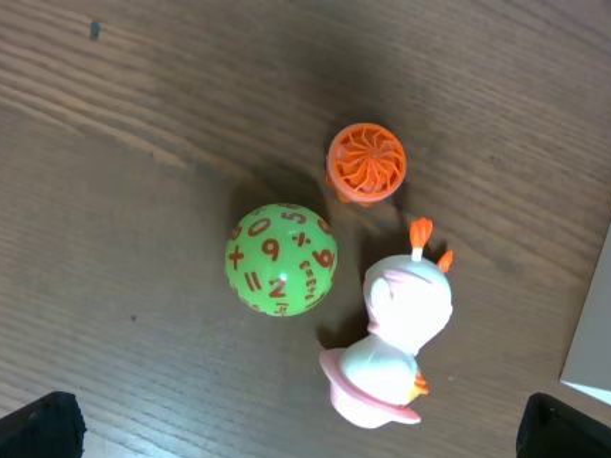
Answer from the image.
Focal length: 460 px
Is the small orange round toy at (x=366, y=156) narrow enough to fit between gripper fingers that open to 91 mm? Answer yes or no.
Yes
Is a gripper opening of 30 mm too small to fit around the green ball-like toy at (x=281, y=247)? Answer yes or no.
Yes
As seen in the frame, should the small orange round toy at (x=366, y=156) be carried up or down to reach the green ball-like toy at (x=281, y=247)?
Down
